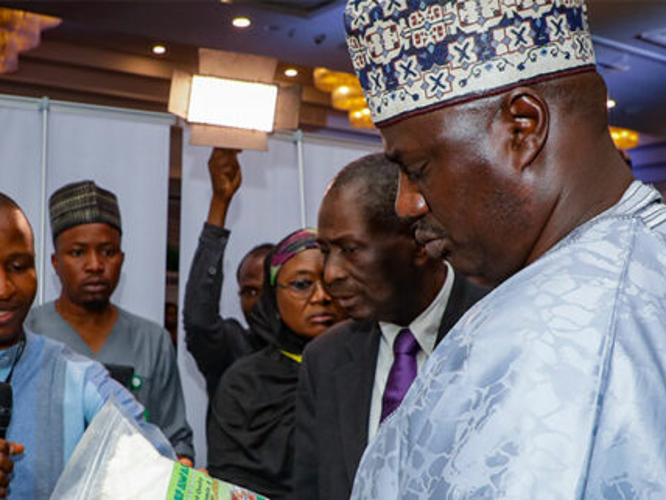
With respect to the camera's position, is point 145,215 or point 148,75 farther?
point 148,75

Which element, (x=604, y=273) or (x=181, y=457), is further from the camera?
(x=181, y=457)

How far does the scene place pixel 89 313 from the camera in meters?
3.41

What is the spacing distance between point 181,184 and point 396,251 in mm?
2274

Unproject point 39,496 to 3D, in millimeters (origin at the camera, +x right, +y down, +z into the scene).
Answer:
(-573, 481, 1747)

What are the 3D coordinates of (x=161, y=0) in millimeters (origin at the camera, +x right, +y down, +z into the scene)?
(-766, -1109, 3988)

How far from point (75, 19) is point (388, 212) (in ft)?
9.12

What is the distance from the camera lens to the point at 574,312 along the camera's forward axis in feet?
2.31

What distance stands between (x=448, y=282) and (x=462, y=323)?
1.25 m

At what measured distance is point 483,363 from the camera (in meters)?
0.71

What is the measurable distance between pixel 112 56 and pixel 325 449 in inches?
238

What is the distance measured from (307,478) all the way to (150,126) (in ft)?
8.13

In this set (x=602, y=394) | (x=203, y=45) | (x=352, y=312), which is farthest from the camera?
(x=203, y=45)

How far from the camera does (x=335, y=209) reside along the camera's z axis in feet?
6.82

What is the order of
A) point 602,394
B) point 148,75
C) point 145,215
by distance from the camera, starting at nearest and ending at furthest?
point 602,394, point 145,215, point 148,75

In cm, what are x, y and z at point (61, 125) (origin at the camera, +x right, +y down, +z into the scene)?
(-119, -55, 391)

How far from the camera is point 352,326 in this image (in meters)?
2.13

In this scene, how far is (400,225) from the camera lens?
203 cm

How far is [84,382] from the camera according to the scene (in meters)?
1.86

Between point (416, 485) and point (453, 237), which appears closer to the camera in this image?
point (416, 485)

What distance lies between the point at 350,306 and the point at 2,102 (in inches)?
93.1

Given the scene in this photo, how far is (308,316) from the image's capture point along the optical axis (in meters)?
3.11

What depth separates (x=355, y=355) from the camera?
2024mm
